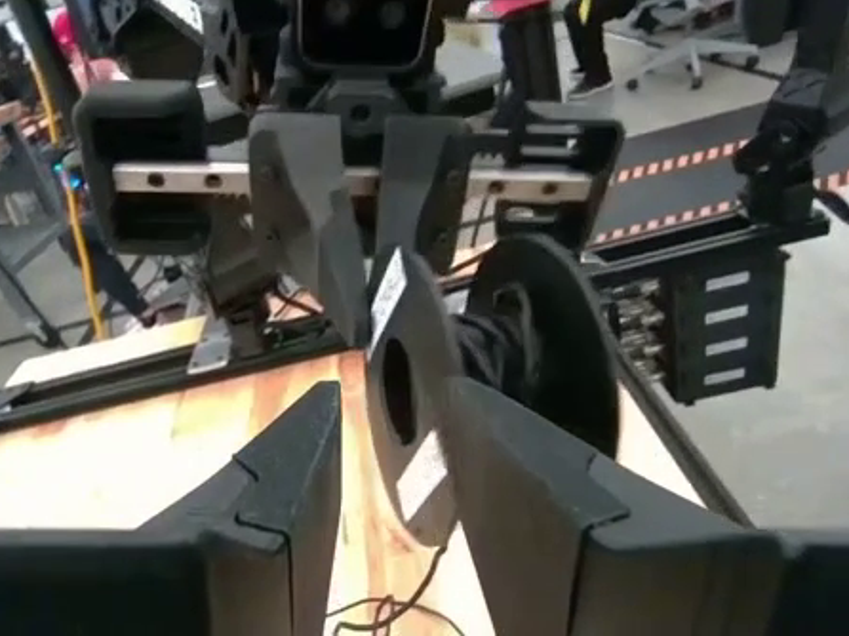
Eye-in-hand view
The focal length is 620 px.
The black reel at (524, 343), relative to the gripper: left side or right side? right
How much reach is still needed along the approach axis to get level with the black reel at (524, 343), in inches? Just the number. 0.8
